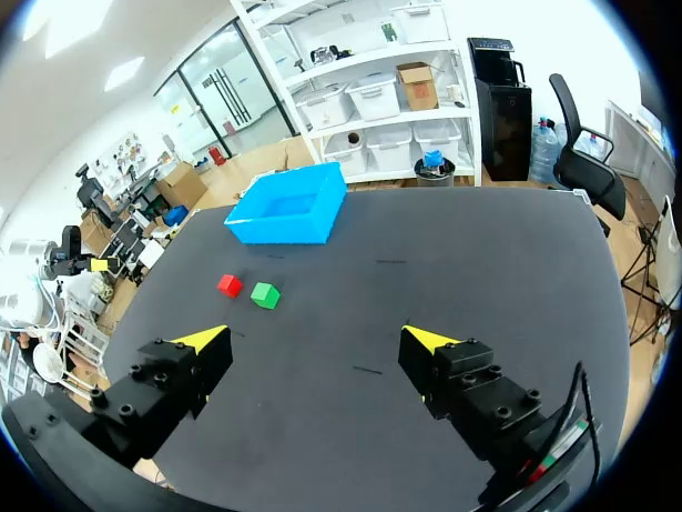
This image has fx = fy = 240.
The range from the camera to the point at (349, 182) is 1688 mm.
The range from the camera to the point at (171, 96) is 2863 mm.
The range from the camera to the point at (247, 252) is 477 mm.
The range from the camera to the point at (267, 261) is 438 mm.
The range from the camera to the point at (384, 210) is 422 mm.
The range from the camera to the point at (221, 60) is 2398 mm.
